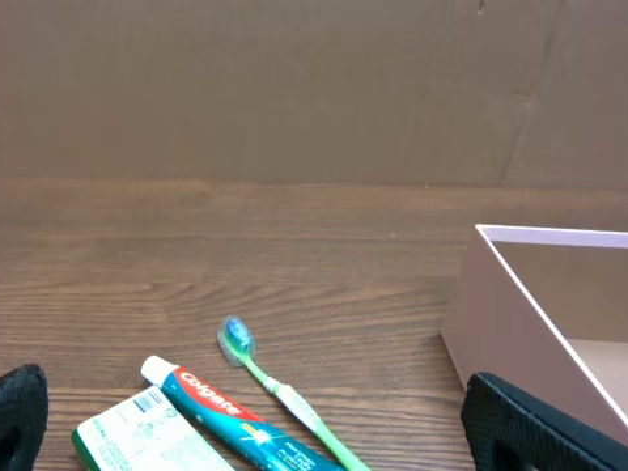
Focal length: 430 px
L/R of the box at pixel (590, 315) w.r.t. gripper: Right.
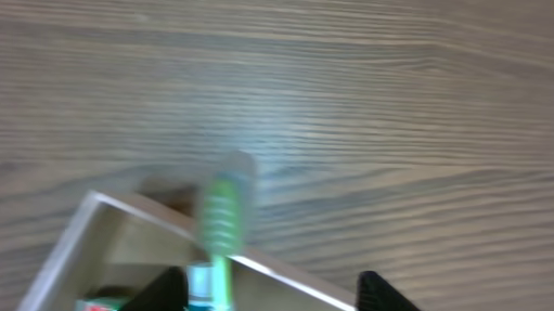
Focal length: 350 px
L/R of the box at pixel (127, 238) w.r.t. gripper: Left.
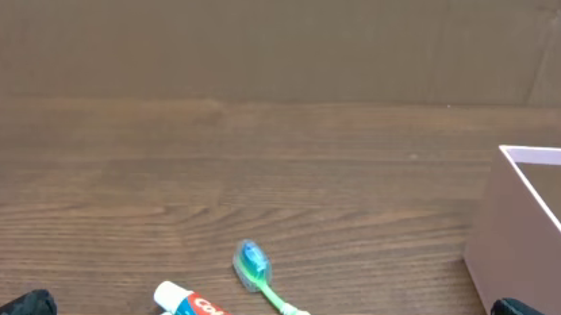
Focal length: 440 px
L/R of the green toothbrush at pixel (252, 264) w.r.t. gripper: Left.
